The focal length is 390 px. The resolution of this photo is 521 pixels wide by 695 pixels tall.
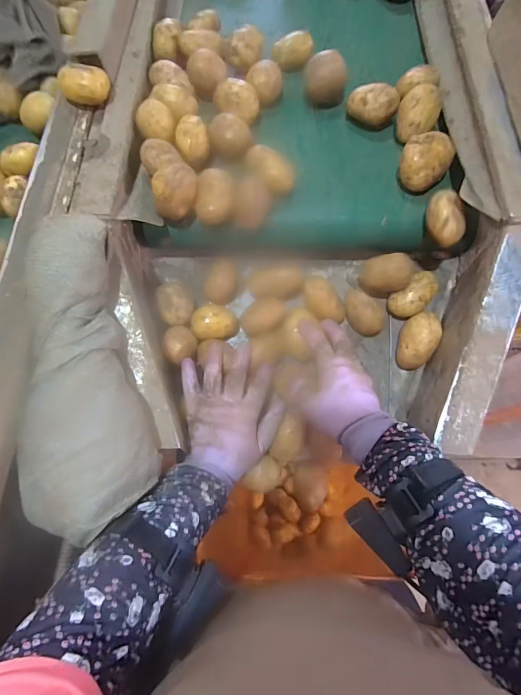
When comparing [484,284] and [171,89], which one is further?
[171,89]

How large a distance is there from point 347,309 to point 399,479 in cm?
22.6

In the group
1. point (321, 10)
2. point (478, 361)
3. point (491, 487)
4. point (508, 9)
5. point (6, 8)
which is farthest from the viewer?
point (491, 487)

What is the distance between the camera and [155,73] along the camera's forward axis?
0.50 meters

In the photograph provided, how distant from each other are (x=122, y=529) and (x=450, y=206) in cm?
45.7

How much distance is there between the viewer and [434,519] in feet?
1.04

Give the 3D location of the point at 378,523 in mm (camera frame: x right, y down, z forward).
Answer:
(110, 165, 362)

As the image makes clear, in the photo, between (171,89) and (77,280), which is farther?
(171,89)

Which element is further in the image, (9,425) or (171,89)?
(171,89)

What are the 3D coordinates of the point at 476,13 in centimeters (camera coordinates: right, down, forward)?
(28.4, -43.8, 50.8)

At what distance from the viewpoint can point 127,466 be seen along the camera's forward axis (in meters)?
0.34

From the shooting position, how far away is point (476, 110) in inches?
18.82

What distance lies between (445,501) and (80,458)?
0.30 m

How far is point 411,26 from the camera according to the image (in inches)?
22.57

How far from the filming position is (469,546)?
29.4cm

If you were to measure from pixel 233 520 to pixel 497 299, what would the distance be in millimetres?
671

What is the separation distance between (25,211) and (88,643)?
0.39 meters

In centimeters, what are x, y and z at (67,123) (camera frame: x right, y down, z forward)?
(-22.7, -26.2, 45.1)

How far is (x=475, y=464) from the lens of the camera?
1.24 meters

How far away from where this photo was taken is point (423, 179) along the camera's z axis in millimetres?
445

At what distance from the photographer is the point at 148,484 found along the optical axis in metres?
0.36

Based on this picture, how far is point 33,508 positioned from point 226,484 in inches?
6.94

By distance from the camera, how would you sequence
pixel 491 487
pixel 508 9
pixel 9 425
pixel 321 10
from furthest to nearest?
pixel 491 487 > pixel 321 10 > pixel 508 9 > pixel 9 425
